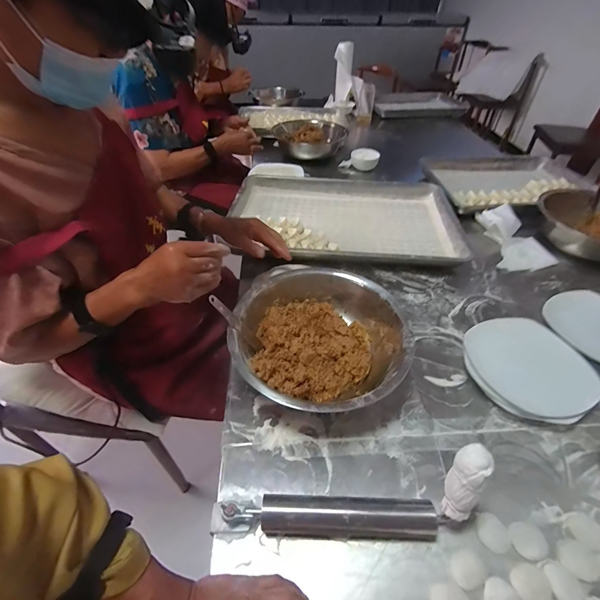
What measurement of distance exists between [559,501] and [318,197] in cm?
84.7

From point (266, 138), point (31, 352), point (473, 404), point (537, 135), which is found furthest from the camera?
point (537, 135)

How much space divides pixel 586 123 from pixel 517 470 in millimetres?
2570

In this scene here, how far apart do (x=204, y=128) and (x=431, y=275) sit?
0.936 metres

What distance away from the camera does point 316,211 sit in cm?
93.2

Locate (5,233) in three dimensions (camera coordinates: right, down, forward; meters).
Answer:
(-0.346, -0.078, 0.377)

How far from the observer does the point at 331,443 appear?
45.9 cm

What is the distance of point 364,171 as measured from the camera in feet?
3.729

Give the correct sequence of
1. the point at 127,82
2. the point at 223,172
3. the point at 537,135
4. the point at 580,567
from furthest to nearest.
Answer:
the point at 537,135
the point at 223,172
the point at 127,82
the point at 580,567

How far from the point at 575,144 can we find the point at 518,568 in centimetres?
262.1

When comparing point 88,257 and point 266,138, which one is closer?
point 88,257

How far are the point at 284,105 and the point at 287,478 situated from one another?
5.541 ft

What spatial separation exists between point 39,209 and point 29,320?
14.0 centimetres

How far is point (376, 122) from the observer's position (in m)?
1.571

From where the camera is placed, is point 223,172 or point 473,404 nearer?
point 473,404

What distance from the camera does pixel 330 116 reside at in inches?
58.43

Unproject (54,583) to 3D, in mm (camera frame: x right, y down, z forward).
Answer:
(-188, 218, 248)

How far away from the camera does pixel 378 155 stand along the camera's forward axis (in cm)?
110.7

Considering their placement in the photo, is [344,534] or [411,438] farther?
[411,438]

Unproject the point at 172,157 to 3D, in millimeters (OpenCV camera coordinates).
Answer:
(-408, -456, 1030)

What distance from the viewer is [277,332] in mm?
532

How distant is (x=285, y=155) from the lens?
1292 millimetres

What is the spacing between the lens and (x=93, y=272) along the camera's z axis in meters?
0.464
